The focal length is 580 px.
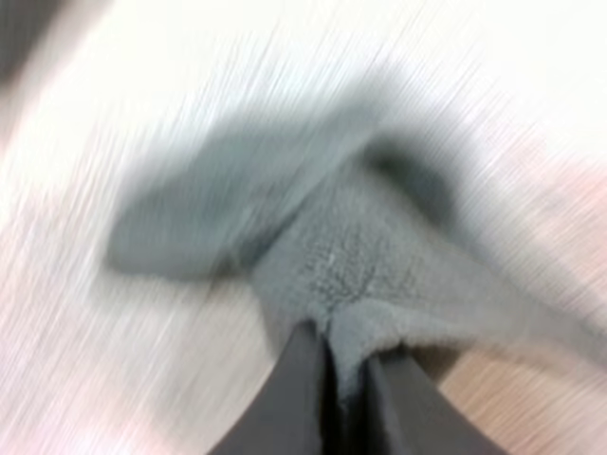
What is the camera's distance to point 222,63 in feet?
0.963

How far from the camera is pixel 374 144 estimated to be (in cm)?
26.6

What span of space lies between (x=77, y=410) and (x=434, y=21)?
0.250 meters

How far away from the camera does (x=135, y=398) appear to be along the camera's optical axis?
0.266 metres

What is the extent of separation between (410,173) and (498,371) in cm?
9.2

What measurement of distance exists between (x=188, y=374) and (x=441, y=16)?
204 mm

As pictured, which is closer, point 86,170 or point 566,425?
point 566,425

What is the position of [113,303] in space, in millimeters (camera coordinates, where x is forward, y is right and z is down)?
(273, -93, 32)

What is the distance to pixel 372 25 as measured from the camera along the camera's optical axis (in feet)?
0.930

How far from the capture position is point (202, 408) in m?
0.253

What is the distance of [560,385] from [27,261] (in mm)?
254

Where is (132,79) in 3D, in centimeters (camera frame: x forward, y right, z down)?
(30.3, -9.3, -8.2)

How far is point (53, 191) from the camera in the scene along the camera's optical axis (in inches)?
11.81

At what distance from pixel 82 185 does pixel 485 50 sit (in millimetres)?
209

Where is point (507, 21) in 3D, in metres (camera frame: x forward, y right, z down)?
(0.271, 0.092, -0.100)

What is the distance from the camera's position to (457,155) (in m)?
0.259

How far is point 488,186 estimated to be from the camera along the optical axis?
25.5 cm

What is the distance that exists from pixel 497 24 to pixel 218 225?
161 millimetres

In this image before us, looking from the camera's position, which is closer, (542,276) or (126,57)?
(542,276)

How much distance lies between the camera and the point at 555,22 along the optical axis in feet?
0.877
